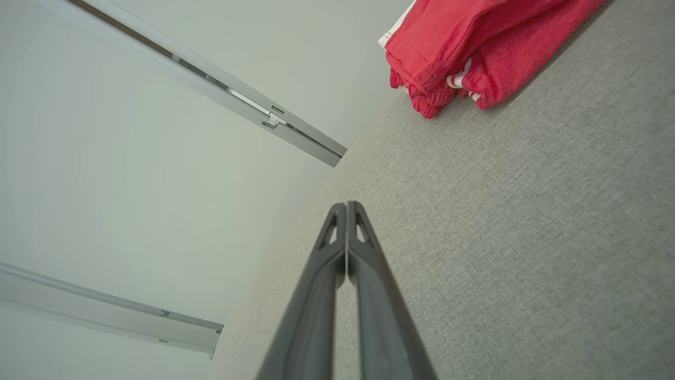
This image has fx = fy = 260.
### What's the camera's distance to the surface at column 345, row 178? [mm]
I'd estimate 392 mm.

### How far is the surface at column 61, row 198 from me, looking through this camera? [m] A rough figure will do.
Around 0.76 m.

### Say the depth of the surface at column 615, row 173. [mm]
130 mm or so.

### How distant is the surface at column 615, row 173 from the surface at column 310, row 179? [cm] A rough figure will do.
Estimated: 74 cm.

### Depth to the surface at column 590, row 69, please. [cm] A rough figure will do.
It's about 16 cm away.

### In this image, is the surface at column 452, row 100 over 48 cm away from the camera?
no

